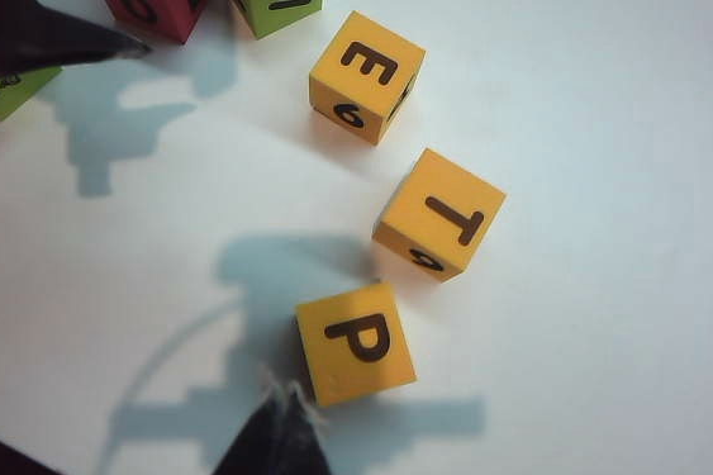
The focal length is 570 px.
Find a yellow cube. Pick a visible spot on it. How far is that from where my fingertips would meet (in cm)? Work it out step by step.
Where the fingertips would meet: at (282, 404), depth: about 9.6 cm
Yellow cube: at (364, 75), depth: about 32.8 cm
Ahead = object depth - fingertip depth = 32.8 - 9.6 = 23.2 cm
Right of the fingertips: about 2.5 cm
Down from the fingertips: about -9.7 cm
Straight-line distance = sqrt(ahead^2 + right^2 + down^2) = sqrt(23.2^2 + 2.5^2 + (-9.7)^2) = 25.3 cm
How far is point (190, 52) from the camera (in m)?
0.383
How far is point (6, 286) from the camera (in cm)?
33.4
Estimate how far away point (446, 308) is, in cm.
34.2
